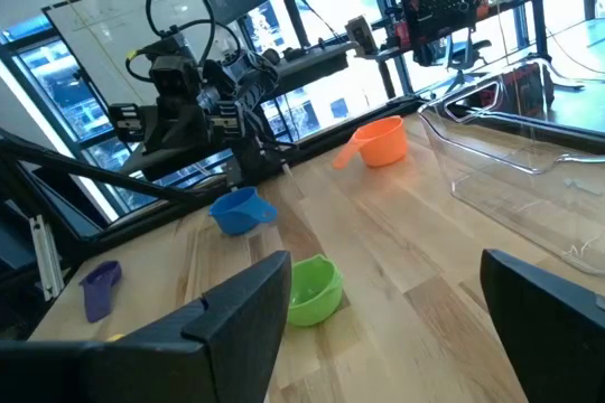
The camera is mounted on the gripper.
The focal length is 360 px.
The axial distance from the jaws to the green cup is 214 millimeters.
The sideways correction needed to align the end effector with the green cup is 48 millimeters to the left.
